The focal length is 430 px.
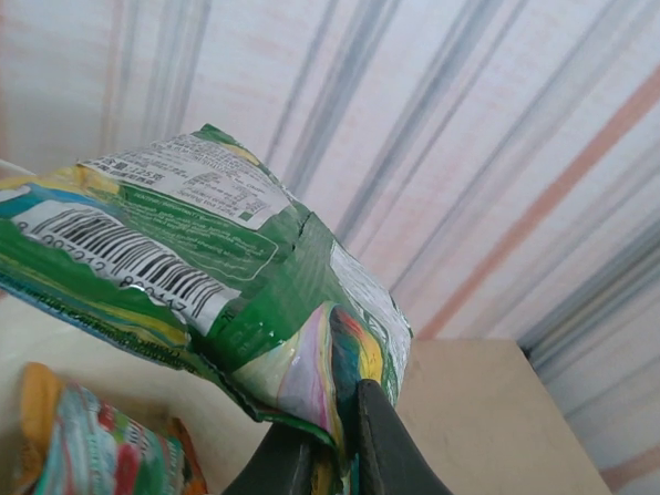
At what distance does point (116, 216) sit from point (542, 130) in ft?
1.675

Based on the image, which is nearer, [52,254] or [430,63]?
[52,254]

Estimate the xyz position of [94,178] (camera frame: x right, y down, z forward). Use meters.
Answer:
(-0.048, -0.014, 0.087)

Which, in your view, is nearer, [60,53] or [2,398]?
[2,398]

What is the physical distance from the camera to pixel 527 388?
79.0cm

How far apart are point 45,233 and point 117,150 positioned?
343 mm

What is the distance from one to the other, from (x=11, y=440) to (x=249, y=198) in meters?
0.320

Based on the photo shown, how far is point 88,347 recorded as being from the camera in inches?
12.12

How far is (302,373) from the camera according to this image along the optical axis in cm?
7.6

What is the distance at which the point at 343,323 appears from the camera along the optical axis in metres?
0.096

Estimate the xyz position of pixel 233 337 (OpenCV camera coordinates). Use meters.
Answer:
(-0.016, 0.015, 0.071)

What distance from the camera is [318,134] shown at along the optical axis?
415mm

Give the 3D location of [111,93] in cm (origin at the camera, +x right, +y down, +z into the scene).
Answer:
(-17.2, -12.1, 33.7)

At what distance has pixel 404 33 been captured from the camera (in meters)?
0.366

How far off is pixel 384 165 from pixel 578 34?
220 millimetres

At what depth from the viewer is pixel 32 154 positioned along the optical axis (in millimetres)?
354

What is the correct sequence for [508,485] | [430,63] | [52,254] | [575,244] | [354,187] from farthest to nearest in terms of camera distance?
1. [575,244]
2. [508,485]
3. [354,187]
4. [430,63]
5. [52,254]

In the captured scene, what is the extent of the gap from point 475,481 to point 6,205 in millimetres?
676

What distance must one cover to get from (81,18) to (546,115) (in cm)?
44.6

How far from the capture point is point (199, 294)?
0.235 ft

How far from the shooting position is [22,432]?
0.278 meters

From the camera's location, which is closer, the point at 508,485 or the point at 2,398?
the point at 2,398

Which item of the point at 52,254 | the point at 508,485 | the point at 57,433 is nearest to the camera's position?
the point at 52,254
